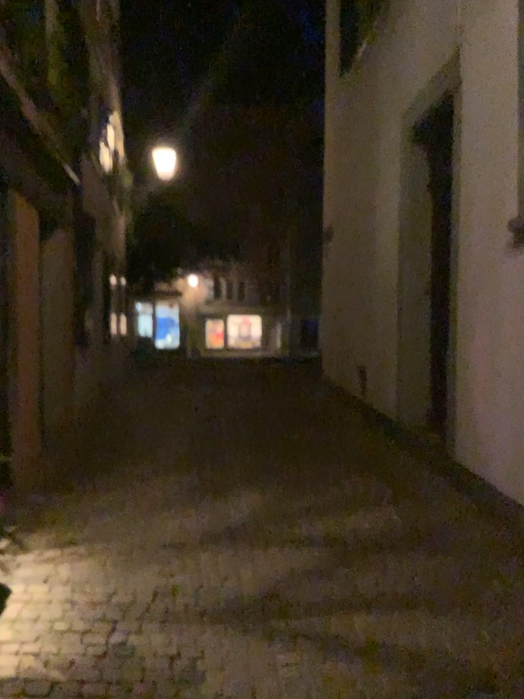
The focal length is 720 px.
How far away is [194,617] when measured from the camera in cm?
304

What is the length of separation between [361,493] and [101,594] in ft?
6.92

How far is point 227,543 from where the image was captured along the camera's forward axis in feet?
12.8

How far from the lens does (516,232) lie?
4.28 meters

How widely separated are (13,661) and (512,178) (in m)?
3.59

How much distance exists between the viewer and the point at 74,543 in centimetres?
381

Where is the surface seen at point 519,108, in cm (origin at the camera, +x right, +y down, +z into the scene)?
(148, -139, 421)

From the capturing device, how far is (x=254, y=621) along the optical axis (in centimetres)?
302

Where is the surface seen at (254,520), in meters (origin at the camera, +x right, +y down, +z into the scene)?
(-0.04, 1.02, 4.29)

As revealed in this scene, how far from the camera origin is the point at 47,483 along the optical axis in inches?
194

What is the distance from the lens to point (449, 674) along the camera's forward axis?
103 inches

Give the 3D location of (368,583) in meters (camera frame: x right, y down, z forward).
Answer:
(0.50, 1.10, 3.39)

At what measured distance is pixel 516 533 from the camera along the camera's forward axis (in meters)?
3.97

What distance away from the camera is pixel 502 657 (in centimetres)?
272
